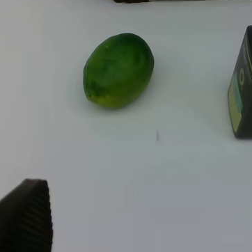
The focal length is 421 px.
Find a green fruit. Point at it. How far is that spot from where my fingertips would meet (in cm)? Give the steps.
Where the fingertips would meet: pixel (169, 189), depth: about 12.4 cm
Green fruit: pixel (119, 70), depth: about 39.2 cm
Ahead = object depth - fingertip depth = 39.2 - 12.4 = 26.8 cm
Right of the fingertips: about -4.0 cm
Down from the fingertips: about -4.6 cm
Total distance = sqrt(ahead^2 + right^2 + down^2) = sqrt(26.8^2 + (-4.0)^2 + (-4.6)^2) = 27.5 cm
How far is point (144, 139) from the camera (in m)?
0.42
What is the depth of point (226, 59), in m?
0.49
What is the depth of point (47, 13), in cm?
51.5
